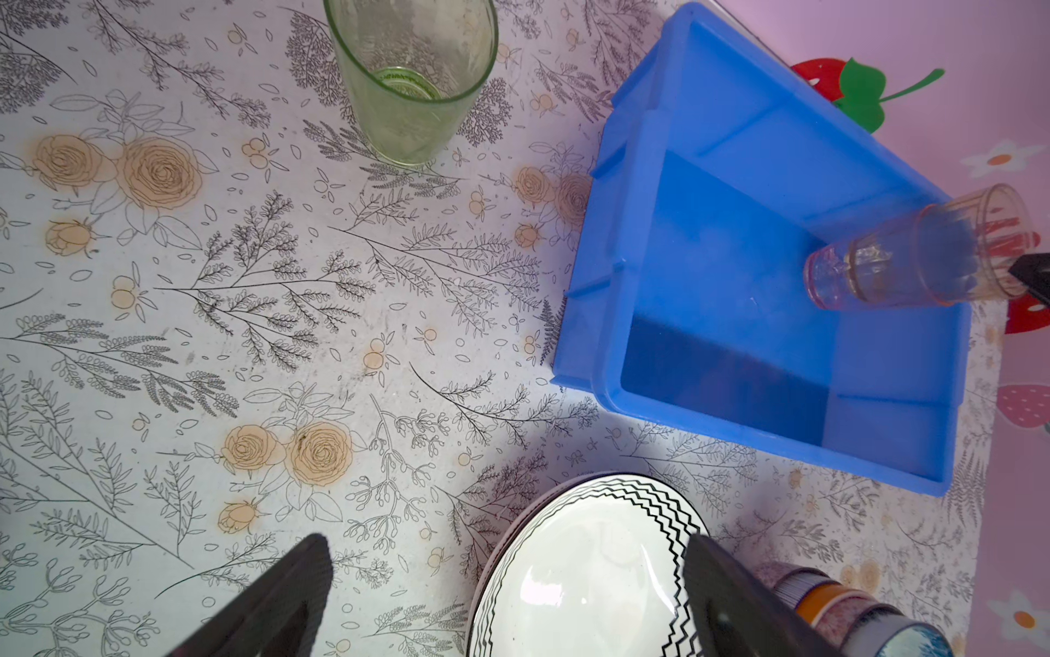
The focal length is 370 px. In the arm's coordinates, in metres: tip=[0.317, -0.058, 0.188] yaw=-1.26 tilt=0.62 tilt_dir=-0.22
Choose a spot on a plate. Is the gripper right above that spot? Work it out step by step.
Plate: pixel (581, 589)
Going straight down, the gripper lands at: (421, 435)
Error right in the picture ≈ 0.123 m
Error up in the picture ≈ -0.117 m
Picture right, in the arm's axes = (cos(yaw), sin(yaw)) = (cos(-1.26), sin(-1.26)) = (0.306, -0.952)
Picture up, in the arm's axes = (-sin(yaw), cos(yaw)) = (0.952, 0.306)
Move = error right * picture right + error up * picture up = 0.123 * (0.306, -0.952) + (-0.117) * (0.952, 0.306) = (-0.074, -0.153) m
Target = tip + move = (0.317, -0.058) + (-0.074, -0.153) = (0.243, -0.211) m
Distance to move = sqrt((-0.074)^2 + (-0.153)^2) = 0.170 m
Lined up (within 0.02 m)? 0.170 >= 0.02, so no
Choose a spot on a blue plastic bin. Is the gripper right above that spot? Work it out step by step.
Blue plastic bin: pixel (738, 174)
Going straight down, the gripper lands at: (421, 435)
Error right in the picture ≈ 0.286 m
Error up in the picture ≈ 0.215 m
Picture right, in the arm's axes = (cos(yaw), sin(yaw)) = (cos(-1.26), sin(-1.26)) = (0.306, -0.952)
Picture up, in the arm's axes = (-sin(yaw), cos(yaw)) = (0.952, 0.306)
Move = error right * picture right + error up * picture up = 0.286 * (0.306, -0.952) + 0.215 * (0.952, 0.306) = (0.292, -0.206) m
Target = tip + move = (0.317, -0.058) + (0.292, -0.206) = (0.609, -0.264) m
Distance to move = sqrt(0.292^2 + (-0.206)^2) = 0.357 m
Lined up (within 0.02 m)? 0.357 >= 0.02, so no
